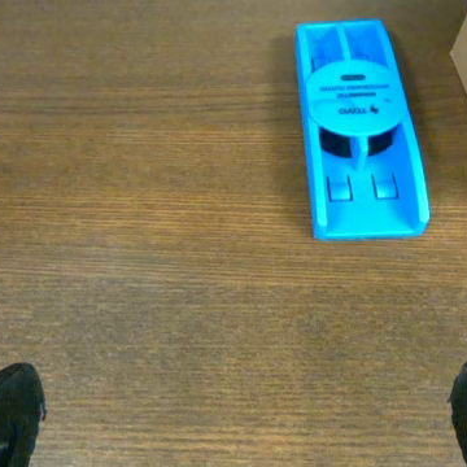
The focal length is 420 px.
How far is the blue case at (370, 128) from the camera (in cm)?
20.6
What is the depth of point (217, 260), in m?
0.203
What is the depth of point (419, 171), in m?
0.195
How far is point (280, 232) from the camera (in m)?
0.209
